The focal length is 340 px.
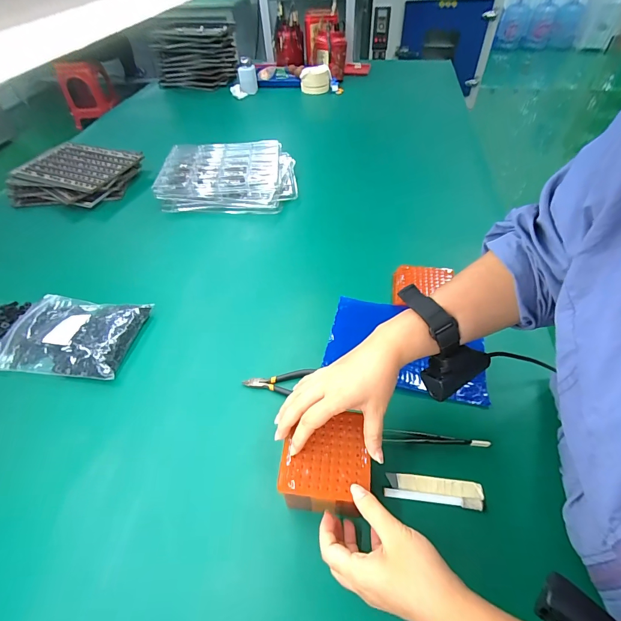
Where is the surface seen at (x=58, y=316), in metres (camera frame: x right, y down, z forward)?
(-0.404, 0.009, 0.548)

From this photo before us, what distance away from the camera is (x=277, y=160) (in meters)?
0.80

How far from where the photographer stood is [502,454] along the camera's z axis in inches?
15.61

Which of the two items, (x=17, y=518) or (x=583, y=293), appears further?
(x=17, y=518)

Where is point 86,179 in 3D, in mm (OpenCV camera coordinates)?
(-496, -289, 757)

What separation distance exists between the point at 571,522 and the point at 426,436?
0.487 ft

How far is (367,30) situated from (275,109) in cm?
163.8

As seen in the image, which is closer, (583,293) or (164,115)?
(583,293)

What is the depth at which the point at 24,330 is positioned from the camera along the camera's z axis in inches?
21.02

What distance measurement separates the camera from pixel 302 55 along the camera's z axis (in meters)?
1.29

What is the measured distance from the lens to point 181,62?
45.78 inches

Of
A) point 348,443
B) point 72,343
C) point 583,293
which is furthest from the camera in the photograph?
point 72,343

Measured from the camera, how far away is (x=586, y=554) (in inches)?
11.99

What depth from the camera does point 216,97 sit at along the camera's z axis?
1.16 metres

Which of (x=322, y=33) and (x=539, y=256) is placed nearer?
(x=539, y=256)

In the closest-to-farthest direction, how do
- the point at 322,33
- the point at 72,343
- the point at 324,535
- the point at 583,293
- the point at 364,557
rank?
the point at 583,293, the point at 364,557, the point at 324,535, the point at 72,343, the point at 322,33

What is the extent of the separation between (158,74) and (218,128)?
0.839 ft

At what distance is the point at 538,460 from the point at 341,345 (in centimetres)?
27.5

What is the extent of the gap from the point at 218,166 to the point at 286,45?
77.0cm

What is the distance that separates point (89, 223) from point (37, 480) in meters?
0.52

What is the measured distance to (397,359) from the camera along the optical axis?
0.34 m

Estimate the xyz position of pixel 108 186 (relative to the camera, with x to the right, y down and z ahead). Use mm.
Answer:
(-452, -277, 764)

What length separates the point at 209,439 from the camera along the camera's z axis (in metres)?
0.48
